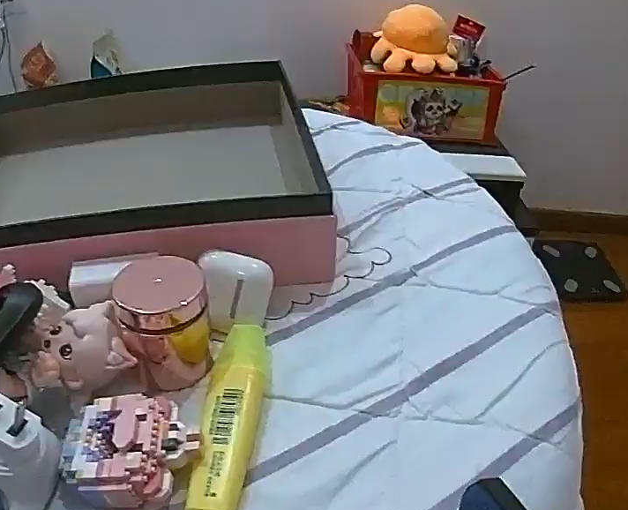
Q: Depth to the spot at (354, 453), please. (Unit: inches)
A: About 9.1 in
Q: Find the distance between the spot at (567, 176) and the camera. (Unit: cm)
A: About 156.1 cm
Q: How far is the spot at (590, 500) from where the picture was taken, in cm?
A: About 93.2 cm
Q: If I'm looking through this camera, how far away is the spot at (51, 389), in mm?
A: About 253 mm
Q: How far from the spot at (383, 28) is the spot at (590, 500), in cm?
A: About 109.4 cm
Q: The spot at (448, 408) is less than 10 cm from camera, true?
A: No
